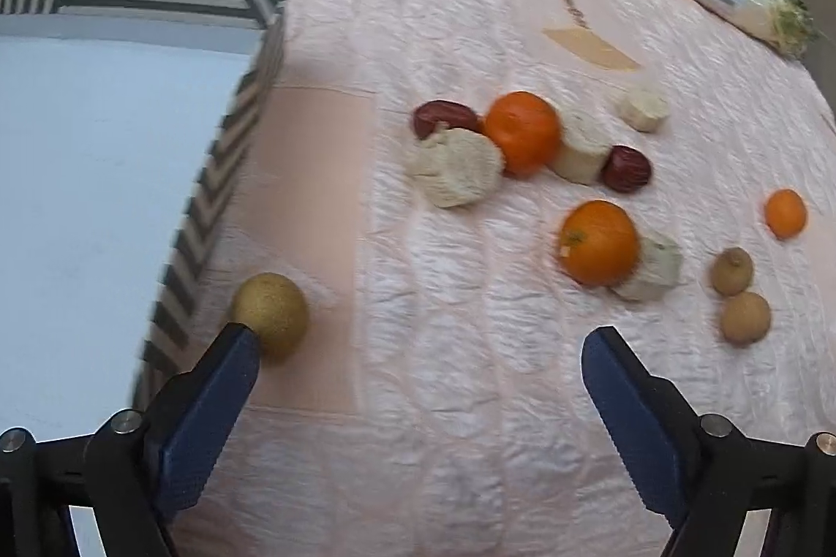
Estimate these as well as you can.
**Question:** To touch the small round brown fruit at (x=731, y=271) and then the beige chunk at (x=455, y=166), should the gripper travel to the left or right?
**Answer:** Left.

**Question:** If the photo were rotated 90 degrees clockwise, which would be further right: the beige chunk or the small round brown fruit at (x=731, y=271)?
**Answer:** The beige chunk.

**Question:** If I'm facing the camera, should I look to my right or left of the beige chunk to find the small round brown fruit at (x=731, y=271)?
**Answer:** Left.

